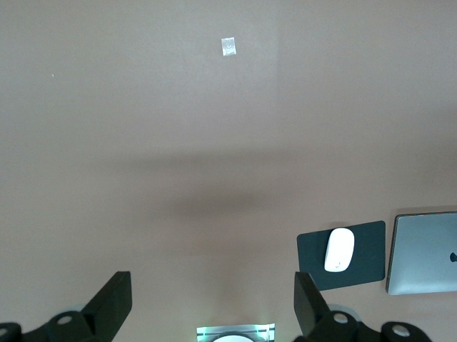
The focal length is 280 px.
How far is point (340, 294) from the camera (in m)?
0.68
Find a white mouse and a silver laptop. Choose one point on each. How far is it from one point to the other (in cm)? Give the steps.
White mouse: pixel (340, 247), depth ≈ 62.1 cm
Silver laptop: pixel (423, 266), depth ≈ 65.8 cm
Gap across the image ≈ 22.3 cm
Depth gap = 65.8 − 62.1 = 3.7 cm
Distance = √(gap across the image² + depth gap²) = √(22.3² + 3.7²) = 22.6 cm
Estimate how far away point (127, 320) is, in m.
0.67
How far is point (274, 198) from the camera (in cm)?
60.0
